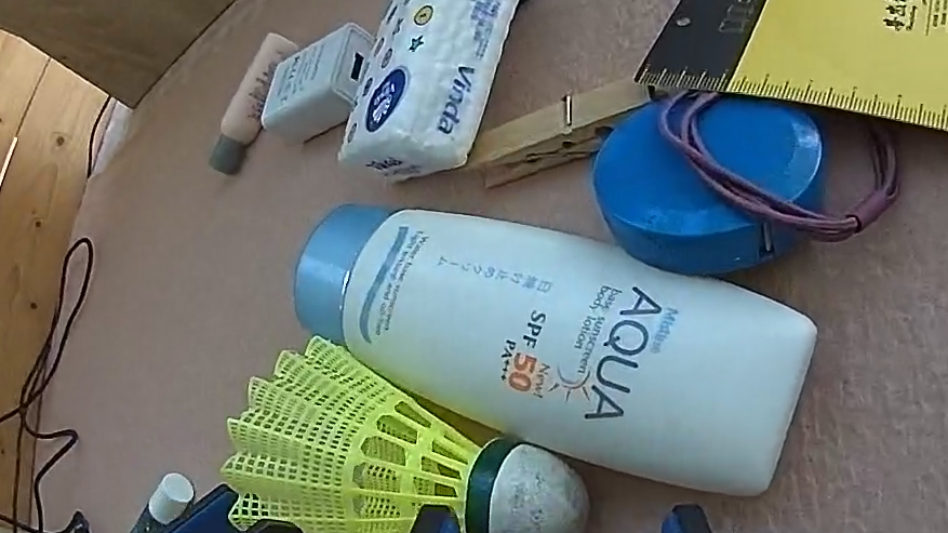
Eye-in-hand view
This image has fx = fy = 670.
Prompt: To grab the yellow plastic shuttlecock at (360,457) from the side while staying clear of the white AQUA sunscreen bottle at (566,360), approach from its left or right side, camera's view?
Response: left

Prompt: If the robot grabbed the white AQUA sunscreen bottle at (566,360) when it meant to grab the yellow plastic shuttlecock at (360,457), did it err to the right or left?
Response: right

